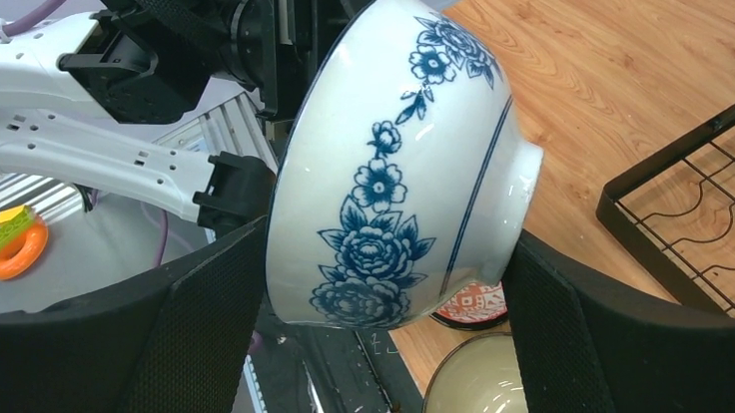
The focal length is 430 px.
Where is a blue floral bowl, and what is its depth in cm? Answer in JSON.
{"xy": [408, 173], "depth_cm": 9.8}
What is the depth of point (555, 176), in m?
0.523
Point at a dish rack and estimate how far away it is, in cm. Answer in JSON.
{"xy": [720, 230], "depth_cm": 44.2}
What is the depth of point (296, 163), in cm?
9.8
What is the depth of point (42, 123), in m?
0.391
